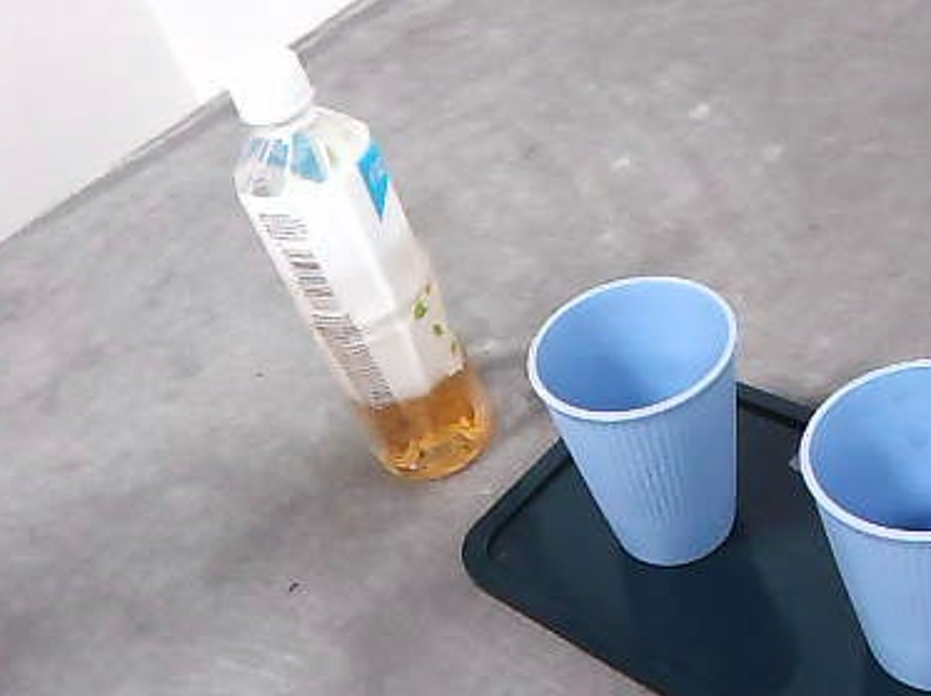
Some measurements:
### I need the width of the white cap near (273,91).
3.1 cm

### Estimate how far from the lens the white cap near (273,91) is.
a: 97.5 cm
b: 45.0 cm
b: 45.0 cm

